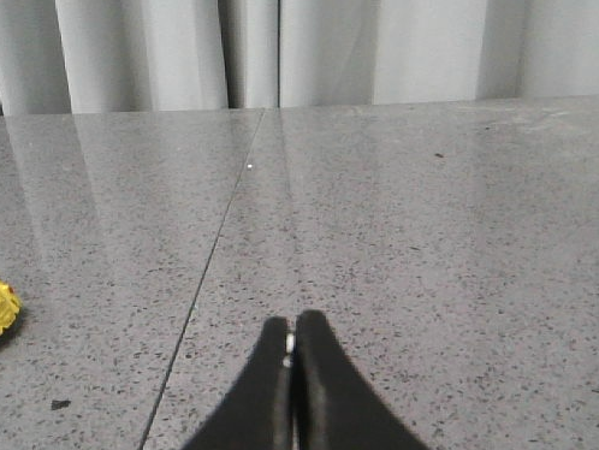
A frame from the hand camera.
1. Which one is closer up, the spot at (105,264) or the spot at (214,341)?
The spot at (214,341)
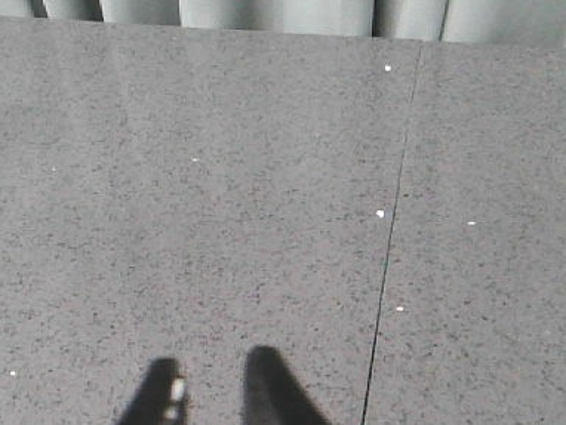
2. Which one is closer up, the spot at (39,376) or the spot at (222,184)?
The spot at (39,376)
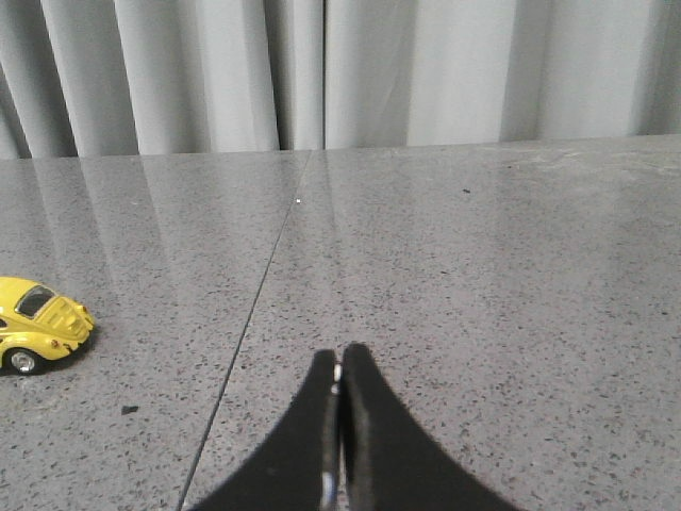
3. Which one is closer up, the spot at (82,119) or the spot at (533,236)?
The spot at (533,236)
